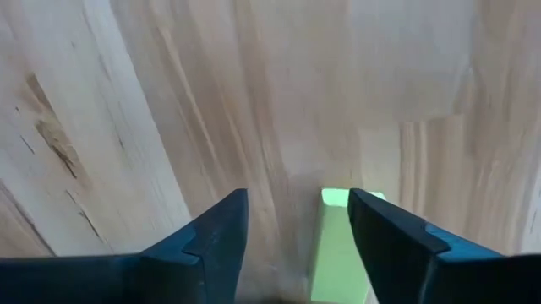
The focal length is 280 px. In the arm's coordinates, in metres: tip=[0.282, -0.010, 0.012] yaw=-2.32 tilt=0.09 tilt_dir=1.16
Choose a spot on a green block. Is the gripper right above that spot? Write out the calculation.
Green block: at (339, 245)
Going straight down, the gripper lands at: (302, 173)
Error right in the picture ≈ 0.019 m
Error up in the picture ≈ -0.032 m
Picture right, in the arm's axes = (cos(yaw), sin(yaw)) = (cos(-2.32), sin(-2.32)) = (-0.681, -0.732)
Picture up, in the arm's axes = (-sin(yaw), cos(yaw)) = (0.732, -0.681)
Move = error right × picture right + error up × picture up = 0.019 × (-0.681, -0.732) + (-0.032) × (0.732, -0.681) = (-0.036, 0.008) m
Target = tip + move = (0.282, -0.010) + (-0.036, 0.008) = (0.246, -0.002) m
Length of the move = √((-0.036)² + 0.008²) = 0.037 m
Lined up (within 0.02 m)? 0.037 ≥ 0.02, so no
